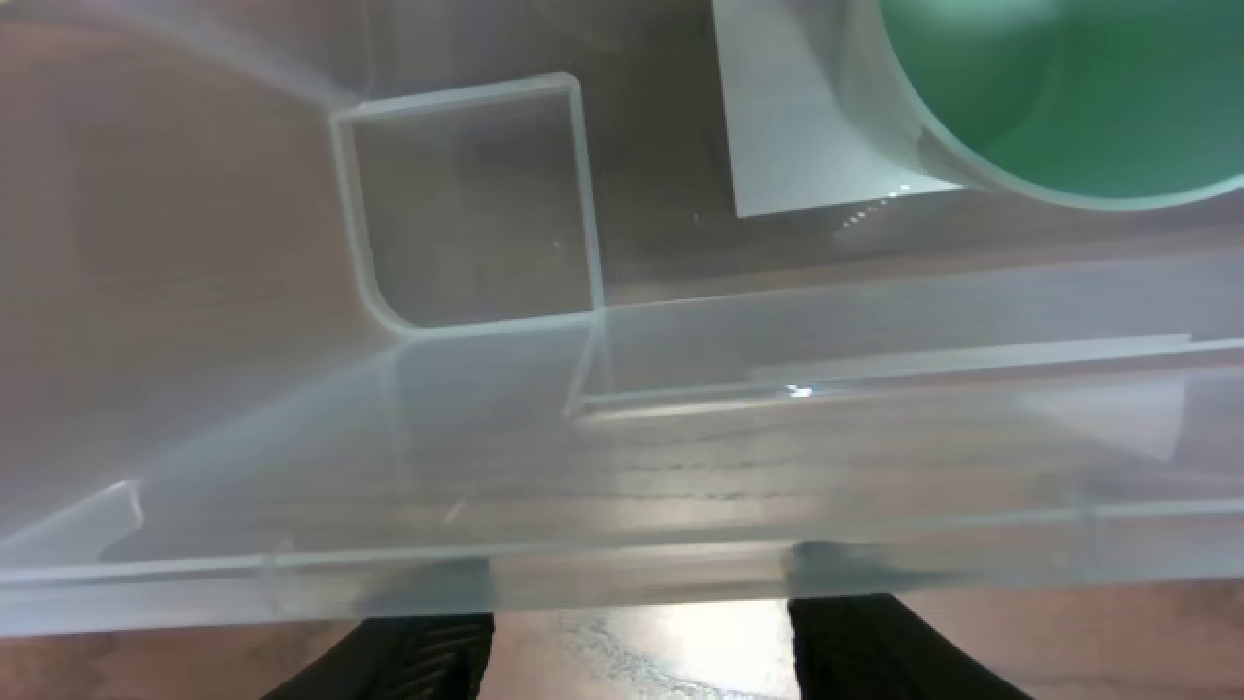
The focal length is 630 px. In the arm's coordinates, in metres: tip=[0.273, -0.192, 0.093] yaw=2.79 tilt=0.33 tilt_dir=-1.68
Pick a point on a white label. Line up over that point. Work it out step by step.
White label: pixel (807, 117)
Spot straight below the gripper: (650, 415)
Offset right in the image ≈ 0.043 m
Offset up in the image ≈ 0.088 m
Image right, in the arm's axes = (cos(yaw), sin(yaw)) = (cos(2.79), sin(2.79)) = (-0.939, 0.344)
Image up, in the arm's axes = (-sin(yaw), cos(yaw)) = (-0.344, -0.939)
Move = offset right × image right + offset up × image up = 0.043 × (-0.939, 0.344) + 0.088 × (-0.344, -0.939) = (-0.071, -0.068) m
Goal = tip + move = (0.273, -0.192) + (-0.071, -0.068) = (0.202, -0.260) m
Length of the move = √((-0.071)² + (-0.068)²) = 0.098 m
Lined up before moving (within 0.02 m)? 0.098 ≥ 0.02, so no
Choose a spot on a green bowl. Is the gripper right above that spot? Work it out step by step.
Green bowl: pixel (1052, 98)
Spot straight below the gripper: (650, 415)
Offset right in the image ≈ 0.107 m
Offset up in the image ≈ 0.091 m
Image right, in the arm's axes = (cos(yaw), sin(yaw)) = (cos(2.79), sin(2.79)) = (-0.939, 0.344)
Image up, in the arm's axes = (-sin(yaw), cos(yaw)) = (-0.344, -0.939)
Move = offset right × image right + offset up × image up = 0.107 × (-0.939, 0.344) + 0.091 × (-0.344, -0.939) = (-0.132, -0.049) m
Goal = tip + move = (0.273, -0.192) + (-0.132, -0.049) = (0.141, -0.241) m
Length of the move = √((-0.132)² + (-0.049)²) = 0.141 m
Lined up (within 0.02 m)? 0.141 ≥ 0.02, so no
